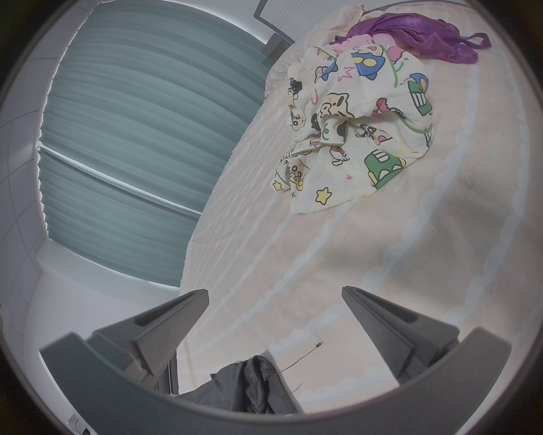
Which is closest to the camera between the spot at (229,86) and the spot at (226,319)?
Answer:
spot at (226,319)
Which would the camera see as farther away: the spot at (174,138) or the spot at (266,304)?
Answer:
spot at (174,138)
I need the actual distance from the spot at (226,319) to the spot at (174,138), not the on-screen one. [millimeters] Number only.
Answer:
1433
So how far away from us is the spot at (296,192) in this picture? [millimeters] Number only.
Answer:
209
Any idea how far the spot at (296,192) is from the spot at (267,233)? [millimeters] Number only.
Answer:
107
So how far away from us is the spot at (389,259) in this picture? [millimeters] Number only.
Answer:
109
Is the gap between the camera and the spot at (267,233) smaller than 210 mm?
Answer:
Nope.
